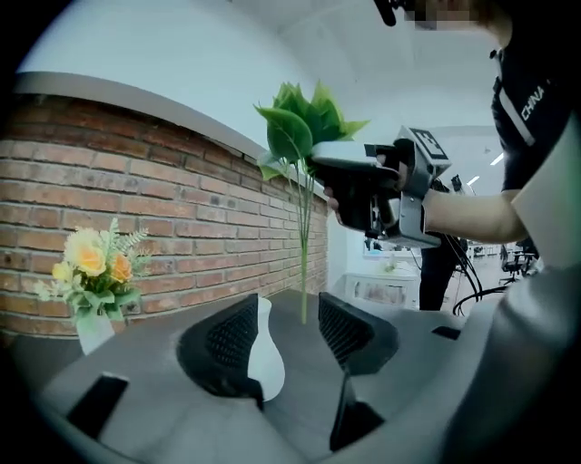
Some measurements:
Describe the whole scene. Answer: A gripper with black ridged fingers reaches over a dark tabletop toward a white vase, while a person on the right holds another gripper device near some green leafy stems. A bunch of yellow and orange flowers stands on the left in front of a brick wall. More of the room, with a white cabinet and another person in dark clothing, is visible in the background.
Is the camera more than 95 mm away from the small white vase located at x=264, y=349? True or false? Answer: True.
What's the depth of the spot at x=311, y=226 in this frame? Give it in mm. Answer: 1109 mm.
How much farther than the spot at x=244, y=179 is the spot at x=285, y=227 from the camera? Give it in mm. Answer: 232 mm.
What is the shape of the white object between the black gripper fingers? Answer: Rounded bottom with a narrow neck
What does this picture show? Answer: It shows a wide-angle view past black gripper fingers of a white vase on a table, with a person using a second gripper to hold leafy green stems.
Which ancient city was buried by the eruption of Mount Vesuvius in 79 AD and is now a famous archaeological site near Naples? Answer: The city was Pompeii.
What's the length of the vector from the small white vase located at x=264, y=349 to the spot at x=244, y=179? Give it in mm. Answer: 618 mm.
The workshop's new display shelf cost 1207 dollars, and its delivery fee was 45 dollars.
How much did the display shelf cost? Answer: The display shelf cost 1207 dollars.
